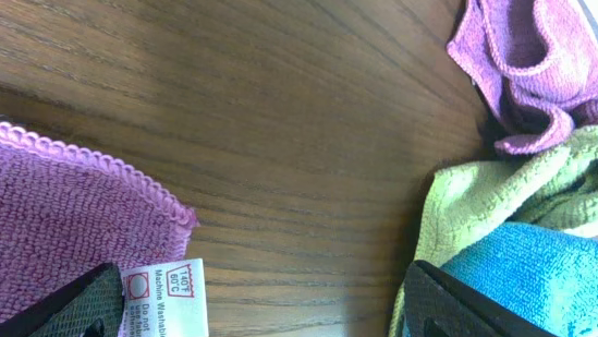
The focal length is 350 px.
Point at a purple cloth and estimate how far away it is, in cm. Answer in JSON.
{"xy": [524, 48], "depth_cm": 18.8}
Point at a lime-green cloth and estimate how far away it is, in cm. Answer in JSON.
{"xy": [548, 190], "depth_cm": 19.6}
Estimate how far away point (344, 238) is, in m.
0.16
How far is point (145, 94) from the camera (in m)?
0.11
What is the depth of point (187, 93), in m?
0.12
